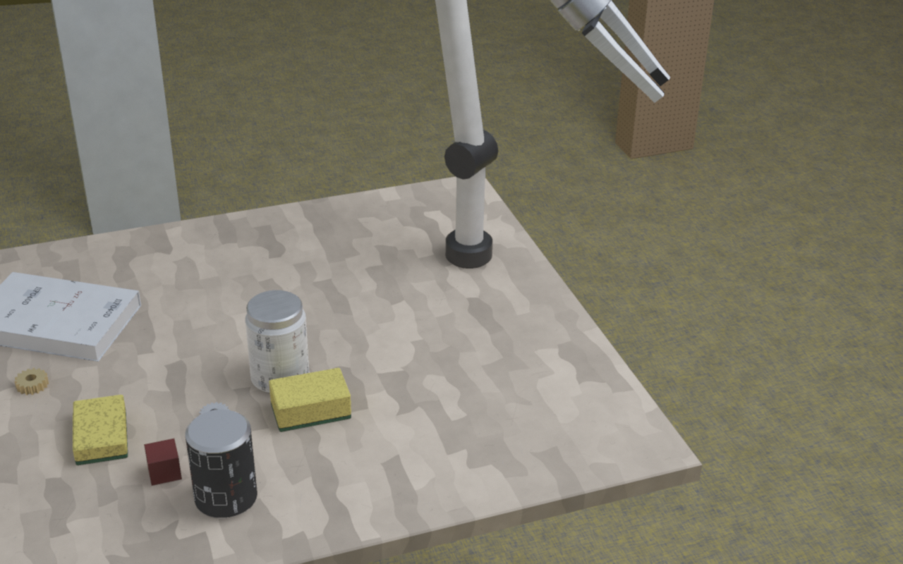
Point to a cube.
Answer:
(163, 462)

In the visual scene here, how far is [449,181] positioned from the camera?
2.10m

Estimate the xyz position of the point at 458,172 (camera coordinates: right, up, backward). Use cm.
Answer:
(1.0, 16.0, -179.2)

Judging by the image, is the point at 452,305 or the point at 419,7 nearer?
the point at 452,305

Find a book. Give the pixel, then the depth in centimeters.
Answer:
(63, 315), 171.5 centimeters

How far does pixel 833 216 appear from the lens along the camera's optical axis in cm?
344.3

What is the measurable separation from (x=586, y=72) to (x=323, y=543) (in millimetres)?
3049

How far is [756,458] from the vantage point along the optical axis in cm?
260.8

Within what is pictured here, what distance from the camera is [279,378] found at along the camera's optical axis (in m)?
1.58

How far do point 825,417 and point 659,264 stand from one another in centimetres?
67.2

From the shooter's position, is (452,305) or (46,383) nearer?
(46,383)

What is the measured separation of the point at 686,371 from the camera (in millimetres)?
2853

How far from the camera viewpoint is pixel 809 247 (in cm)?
330.7

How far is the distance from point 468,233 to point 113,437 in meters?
0.62

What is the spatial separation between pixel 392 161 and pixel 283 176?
1.086 ft

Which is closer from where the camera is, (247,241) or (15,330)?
(15,330)

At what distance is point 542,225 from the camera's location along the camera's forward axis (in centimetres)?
338.0

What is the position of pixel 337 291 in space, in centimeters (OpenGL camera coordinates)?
(-16.9, -1.4, -182.0)

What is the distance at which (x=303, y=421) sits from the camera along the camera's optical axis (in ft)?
5.12
